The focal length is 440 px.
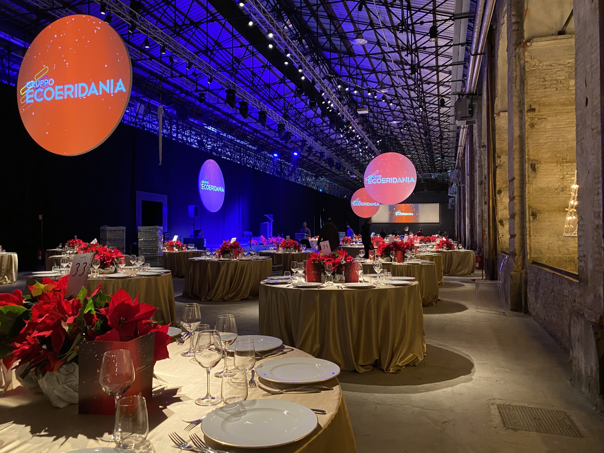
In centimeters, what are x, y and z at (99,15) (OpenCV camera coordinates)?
(-464, -483, 1015)

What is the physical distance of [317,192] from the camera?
2902cm

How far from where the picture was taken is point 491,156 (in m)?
8.52

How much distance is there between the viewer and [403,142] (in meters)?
24.6

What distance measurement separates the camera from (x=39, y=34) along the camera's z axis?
14.7ft

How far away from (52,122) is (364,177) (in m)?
6.24

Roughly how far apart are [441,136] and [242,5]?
15.5 metres

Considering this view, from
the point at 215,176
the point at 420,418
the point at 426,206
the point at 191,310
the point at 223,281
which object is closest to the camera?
the point at 191,310

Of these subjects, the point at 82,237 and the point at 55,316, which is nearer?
the point at 55,316

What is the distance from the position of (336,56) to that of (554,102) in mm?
8681

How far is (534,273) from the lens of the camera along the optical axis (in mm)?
5449

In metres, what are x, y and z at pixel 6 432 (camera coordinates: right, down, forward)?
(-0.66, 0.46, 0.99)

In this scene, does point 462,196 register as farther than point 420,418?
Yes

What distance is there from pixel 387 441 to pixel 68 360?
1863mm

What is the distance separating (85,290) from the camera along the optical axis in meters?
1.25

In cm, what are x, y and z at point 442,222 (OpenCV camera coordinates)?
(992, -26, 3125)

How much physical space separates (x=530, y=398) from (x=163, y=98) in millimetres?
15145

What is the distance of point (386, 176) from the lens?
29.8 ft

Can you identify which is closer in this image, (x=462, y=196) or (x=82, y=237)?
(x=82, y=237)

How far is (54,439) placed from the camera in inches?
37.5

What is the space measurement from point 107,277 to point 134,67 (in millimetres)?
10057

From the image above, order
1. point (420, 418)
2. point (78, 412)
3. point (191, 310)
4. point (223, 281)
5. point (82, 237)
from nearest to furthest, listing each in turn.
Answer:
point (78, 412), point (191, 310), point (420, 418), point (223, 281), point (82, 237)

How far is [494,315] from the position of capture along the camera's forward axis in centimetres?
598
